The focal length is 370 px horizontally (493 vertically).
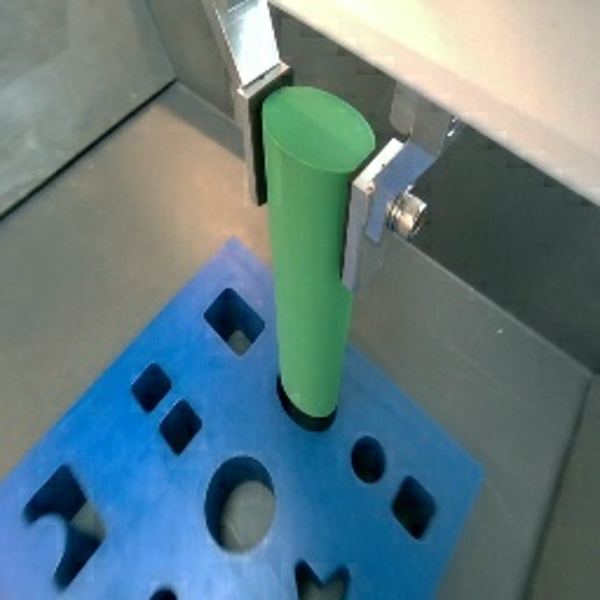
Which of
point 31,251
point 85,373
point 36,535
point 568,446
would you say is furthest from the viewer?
point 31,251

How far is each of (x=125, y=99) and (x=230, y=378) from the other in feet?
1.172

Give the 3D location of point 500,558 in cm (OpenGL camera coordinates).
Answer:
(14.2, -13.4, -24.9)

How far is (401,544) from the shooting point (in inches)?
8.29

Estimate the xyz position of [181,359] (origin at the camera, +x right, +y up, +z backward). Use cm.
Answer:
(-8.1, -3.3, -26.5)

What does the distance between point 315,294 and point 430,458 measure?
5.50 inches

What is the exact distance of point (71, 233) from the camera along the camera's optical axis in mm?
384

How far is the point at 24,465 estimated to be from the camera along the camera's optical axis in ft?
0.770

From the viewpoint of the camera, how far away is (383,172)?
108 millimetres

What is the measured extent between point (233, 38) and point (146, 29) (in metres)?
0.445

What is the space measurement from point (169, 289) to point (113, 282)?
0.057 metres

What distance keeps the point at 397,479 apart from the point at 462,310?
0.529 feet

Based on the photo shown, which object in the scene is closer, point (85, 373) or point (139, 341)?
point (139, 341)

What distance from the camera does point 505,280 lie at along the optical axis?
31.8 centimetres

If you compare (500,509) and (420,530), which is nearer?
(420,530)

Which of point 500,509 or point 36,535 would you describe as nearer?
point 36,535

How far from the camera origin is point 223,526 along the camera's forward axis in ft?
0.843

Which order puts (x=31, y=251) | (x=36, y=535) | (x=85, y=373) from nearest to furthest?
(x=36, y=535) → (x=85, y=373) → (x=31, y=251)

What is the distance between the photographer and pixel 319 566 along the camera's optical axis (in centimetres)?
20.7

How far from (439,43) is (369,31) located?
0.054 ft

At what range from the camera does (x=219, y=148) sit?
1.439 feet

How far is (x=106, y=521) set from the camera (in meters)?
0.218

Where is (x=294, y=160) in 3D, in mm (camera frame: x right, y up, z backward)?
(0, 32, -111)
